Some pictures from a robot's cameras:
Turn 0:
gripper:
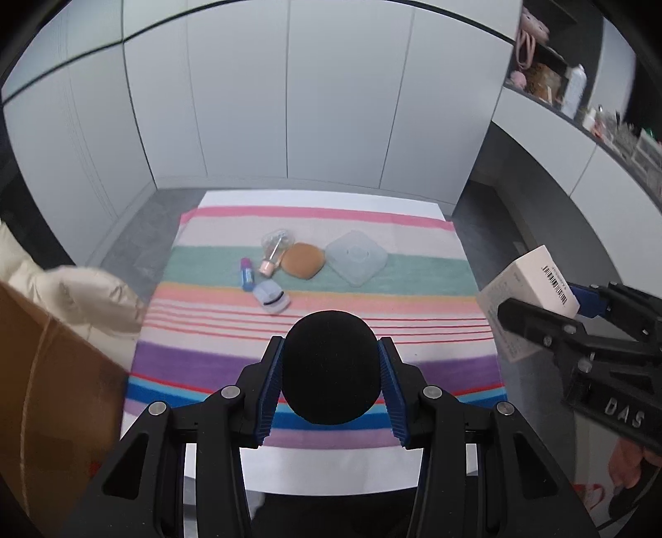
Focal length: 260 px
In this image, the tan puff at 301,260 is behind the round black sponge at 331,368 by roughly 27.3 cm.
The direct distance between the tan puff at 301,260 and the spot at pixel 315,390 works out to 29.2 cm.
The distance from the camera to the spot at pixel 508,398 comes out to 70.0 cm.
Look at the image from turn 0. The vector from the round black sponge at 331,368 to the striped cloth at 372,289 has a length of 27.8 cm.
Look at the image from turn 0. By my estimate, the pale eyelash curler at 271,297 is 34.3 cm from the camera.
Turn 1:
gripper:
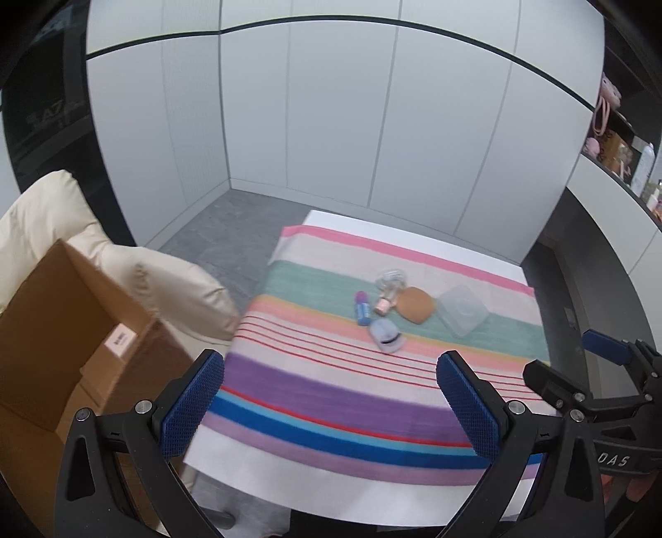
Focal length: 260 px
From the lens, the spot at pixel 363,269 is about 44.8 cm away.
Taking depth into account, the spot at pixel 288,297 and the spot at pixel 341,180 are 96.9 cm apart.
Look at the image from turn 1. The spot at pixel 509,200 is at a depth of 91.1 cm.
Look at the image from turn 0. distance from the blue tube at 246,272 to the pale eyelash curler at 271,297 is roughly 5.8 cm
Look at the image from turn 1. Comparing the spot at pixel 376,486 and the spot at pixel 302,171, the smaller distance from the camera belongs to the spot at pixel 376,486.
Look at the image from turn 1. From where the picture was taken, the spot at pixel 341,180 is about 120.0 cm away.
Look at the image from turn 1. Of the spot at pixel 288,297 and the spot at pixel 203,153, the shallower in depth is the spot at pixel 288,297.
